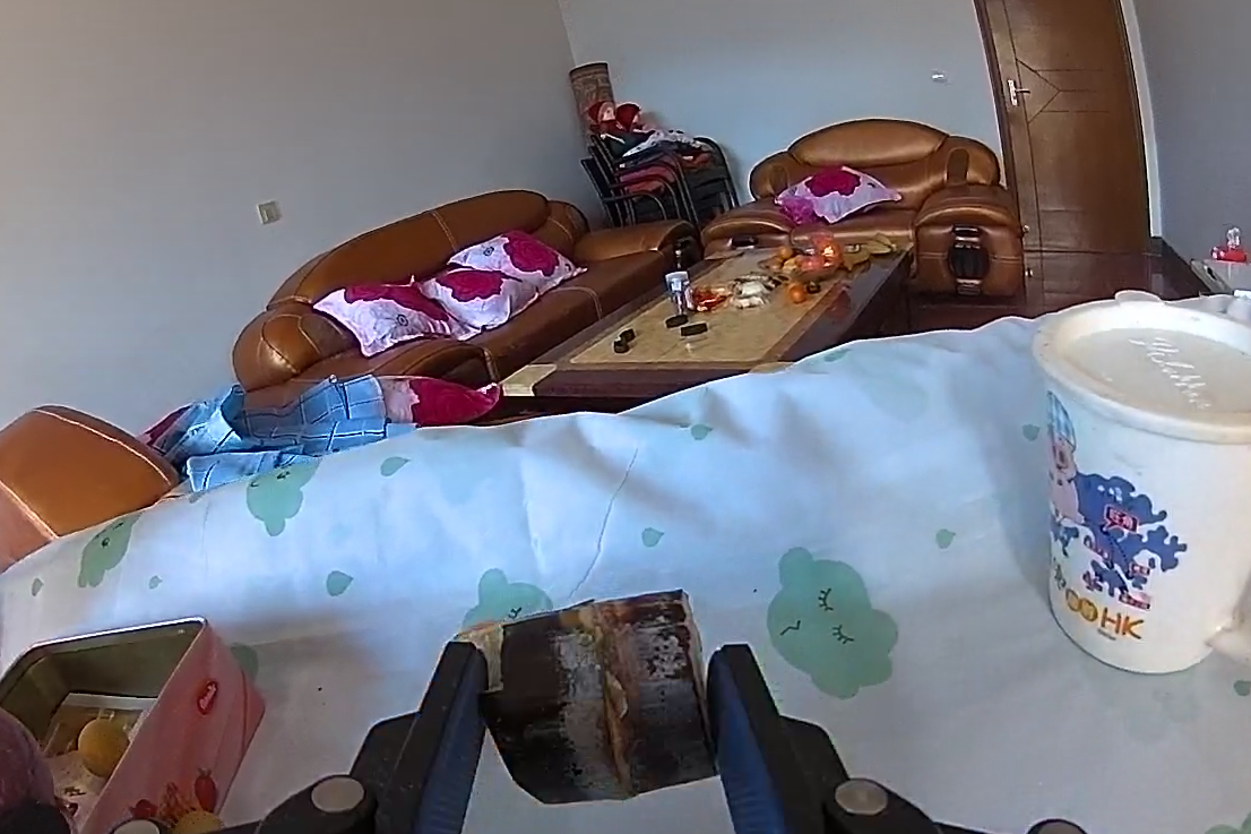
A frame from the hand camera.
[request] From the camera's view, is the claim 'the yellow fruit @ (104, 742) is not right of the cut stub' mistaken?
[reply] no
[request] If this photo were flipped top-to-bottom, would the yellow fruit @ (104, 742) be to the right or left of the cut stub?
[reply] left
[request] Would it be correct to say the yellow fruit @ (104, 742) sits farther from the lens than the cut stub?
[reply] yes
